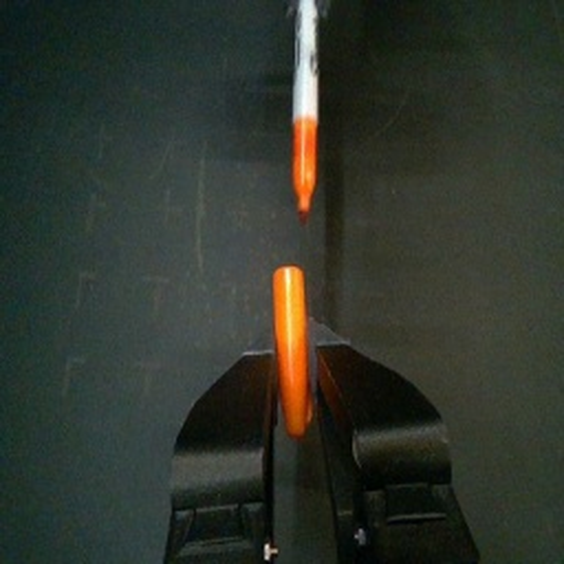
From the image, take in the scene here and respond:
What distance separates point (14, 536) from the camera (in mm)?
190

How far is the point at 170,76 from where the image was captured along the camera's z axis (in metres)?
0.257

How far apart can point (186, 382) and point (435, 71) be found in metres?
0.249

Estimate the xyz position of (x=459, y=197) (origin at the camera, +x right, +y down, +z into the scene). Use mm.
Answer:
(124, -47, 240)

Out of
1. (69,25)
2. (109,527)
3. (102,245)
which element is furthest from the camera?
(69,25)

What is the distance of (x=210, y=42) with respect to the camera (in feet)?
0.869

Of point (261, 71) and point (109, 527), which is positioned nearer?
point (109, 527)

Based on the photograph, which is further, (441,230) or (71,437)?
(441,230)

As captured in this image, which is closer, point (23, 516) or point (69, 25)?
point (23, 516)

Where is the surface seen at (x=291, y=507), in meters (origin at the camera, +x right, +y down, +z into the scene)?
(0.006, 0.095, 0.195)

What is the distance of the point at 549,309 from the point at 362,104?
164 mm

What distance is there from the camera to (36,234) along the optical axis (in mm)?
228

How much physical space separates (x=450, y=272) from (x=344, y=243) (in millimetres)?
71

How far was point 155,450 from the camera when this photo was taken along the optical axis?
0.658ft

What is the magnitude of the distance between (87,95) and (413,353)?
0.267 meters

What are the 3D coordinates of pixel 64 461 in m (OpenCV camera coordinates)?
(-0.126, 0.077, 0.199)

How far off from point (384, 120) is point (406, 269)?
0.286 feet

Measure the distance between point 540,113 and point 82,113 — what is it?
34.0 centimetres

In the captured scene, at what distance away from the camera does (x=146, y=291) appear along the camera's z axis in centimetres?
22.1

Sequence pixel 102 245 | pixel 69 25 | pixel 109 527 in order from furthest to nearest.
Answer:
pixel 69 25, pixel 102 245, pixel 109 527

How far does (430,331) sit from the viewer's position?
0.219 metres

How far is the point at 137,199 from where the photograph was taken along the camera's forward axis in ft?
0.771

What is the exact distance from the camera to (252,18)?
27.1cm
